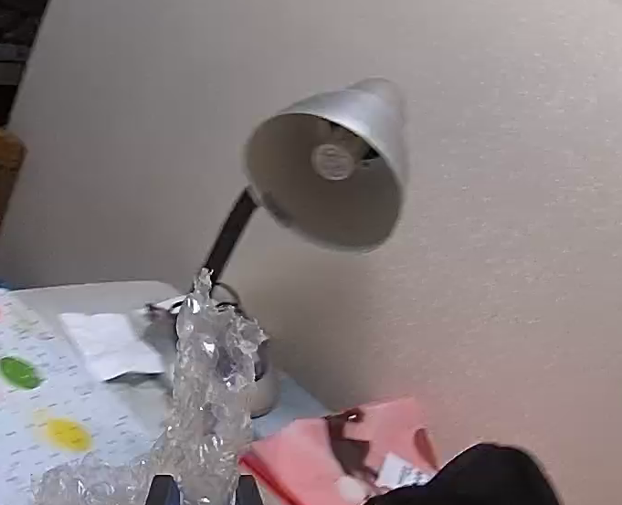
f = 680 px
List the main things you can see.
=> A desk lamp, crumpled clear plastic, a white piece of paper, a pinkish-red package, a patterned covering and a black rounded object are in view.
Depth to the point at (98, 290), please. (Unit: cm) Just the number.
=> 85.3
The spot at pixel (100, 381) and the bubble wrap at (198, 433): which is further from the camera?
=> spot at pixel (100, 381)
how far between the bubble wrap at (198, 433) and the point at (98, 290)
(Unit: cm) Just the number.
=> 76.4
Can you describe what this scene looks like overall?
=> A desk lamp with a silver shade stands against a plain, pale wall. In front of it is a crumpled piece of clear plastic wrap, with a patterned surface on the left and a pinkish-red package on the right. A dark rounded object pokes in at the lower right.
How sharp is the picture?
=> A bit soft and grainy
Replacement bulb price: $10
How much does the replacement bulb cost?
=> $10
